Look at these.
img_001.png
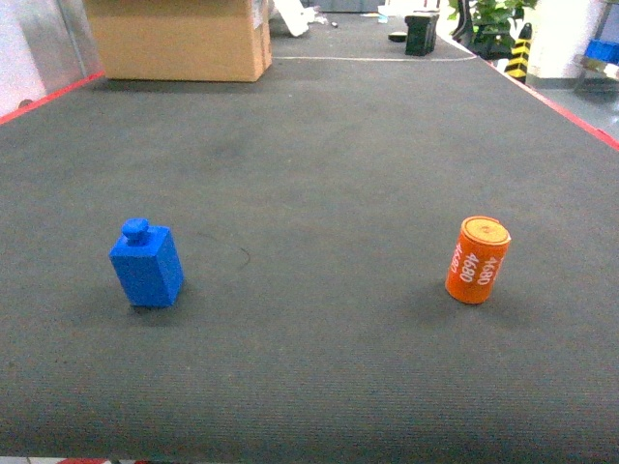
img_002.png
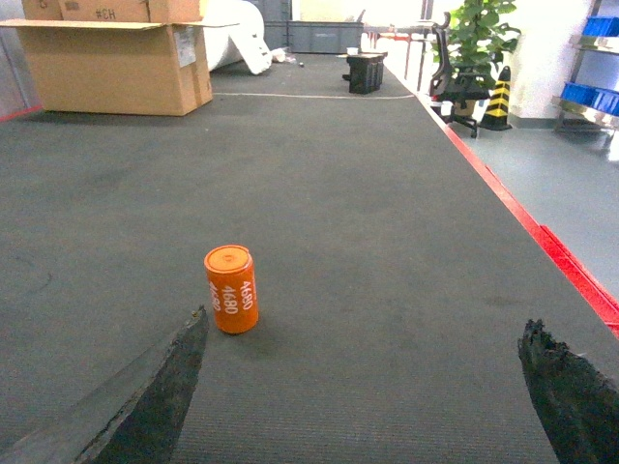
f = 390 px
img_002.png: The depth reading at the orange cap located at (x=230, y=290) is 0.37 meters.
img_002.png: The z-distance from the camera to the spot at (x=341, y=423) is 0.32 meters.
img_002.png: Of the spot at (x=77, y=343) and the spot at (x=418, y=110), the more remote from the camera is the spot at (x=418, y=110).
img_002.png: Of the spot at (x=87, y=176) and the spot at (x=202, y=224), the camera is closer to the spot at (x=202, y=224).
